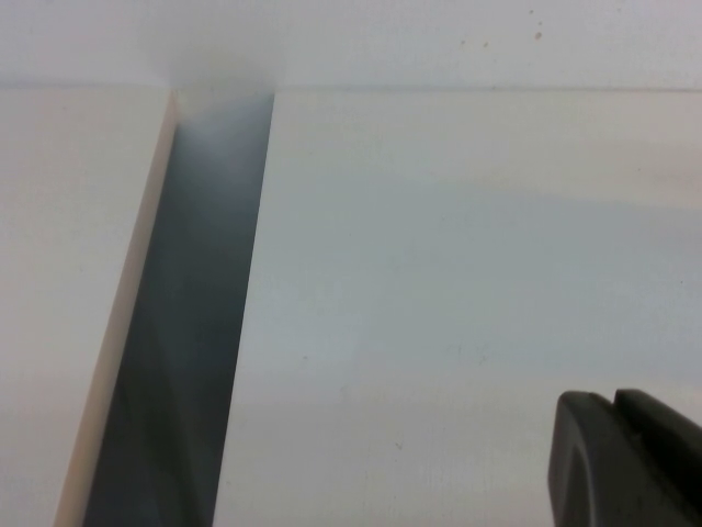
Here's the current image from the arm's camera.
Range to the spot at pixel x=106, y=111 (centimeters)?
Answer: 53.6 cm from the camera.
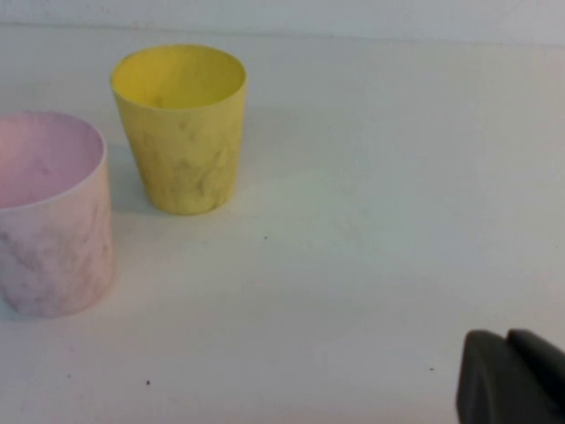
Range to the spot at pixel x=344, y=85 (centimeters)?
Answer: 50.0 cm from the camera.
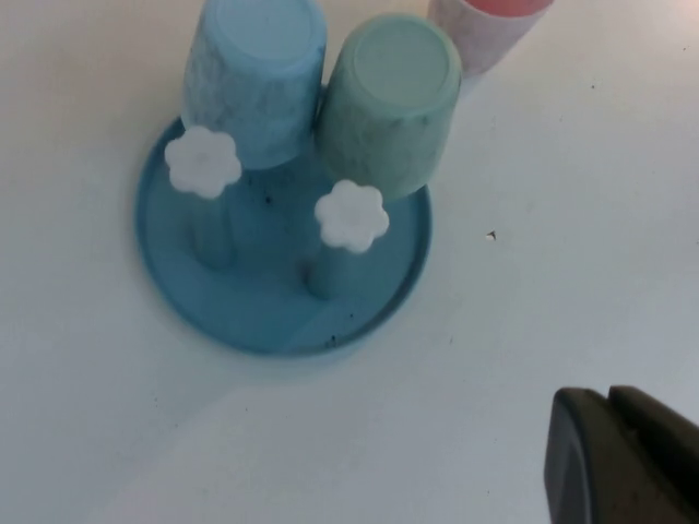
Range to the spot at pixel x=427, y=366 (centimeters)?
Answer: 41.6 cm from the camera.
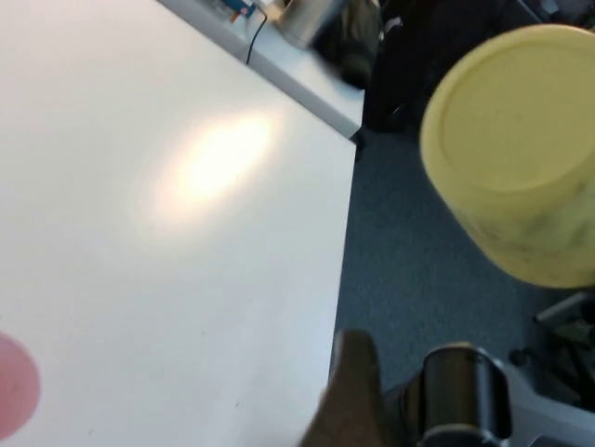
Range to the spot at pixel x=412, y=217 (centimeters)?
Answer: 227.2 cm from the camera.
